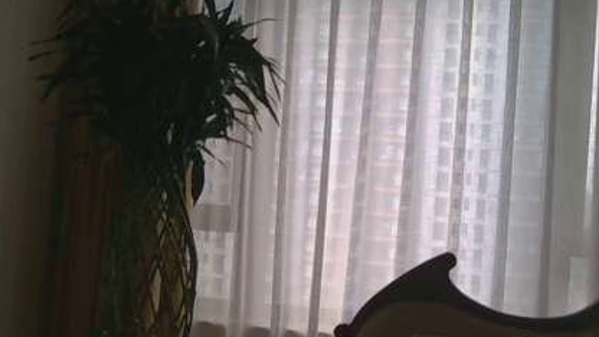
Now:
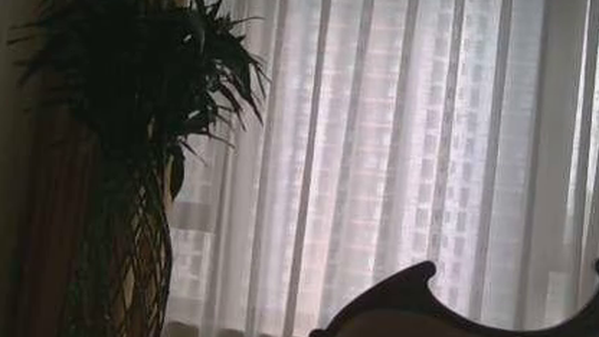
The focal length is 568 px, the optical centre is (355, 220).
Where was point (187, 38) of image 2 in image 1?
[201, 44]
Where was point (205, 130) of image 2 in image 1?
[222, 133]
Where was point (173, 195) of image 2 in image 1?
[195, 198]
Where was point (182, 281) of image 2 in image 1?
[207, 281]
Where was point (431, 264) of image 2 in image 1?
[451, 255]
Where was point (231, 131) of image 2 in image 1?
[247, 133]
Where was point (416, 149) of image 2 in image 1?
[432, 140]
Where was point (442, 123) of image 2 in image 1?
[457, 112]
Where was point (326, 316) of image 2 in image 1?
[350, 310]
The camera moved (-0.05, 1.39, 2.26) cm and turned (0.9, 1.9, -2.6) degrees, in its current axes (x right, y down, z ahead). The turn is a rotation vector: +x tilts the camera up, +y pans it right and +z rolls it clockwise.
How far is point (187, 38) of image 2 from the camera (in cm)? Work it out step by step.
Same point in image 1: (201, 44)
Lens distortion: small
Corrected for the turn = (201, 44) rotated by (-0.9, -1.9, 2.6) degrees = (189, 45)
Shift in y = 45 − 38 = 7 px, too small to triangulate
Depth ≈ 164.2 cm
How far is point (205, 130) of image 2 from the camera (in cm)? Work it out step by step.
Same point in image 1: (222, 133)
Lens distortion: small
Corrected for the turn = (222, 133) rotated by (-0.9, -1.9, 2.6) degrees = (206, 135)
Shift in y = 135 − 130 = 5 px, too small to triangulate
Depth ≈ 184.5 cm
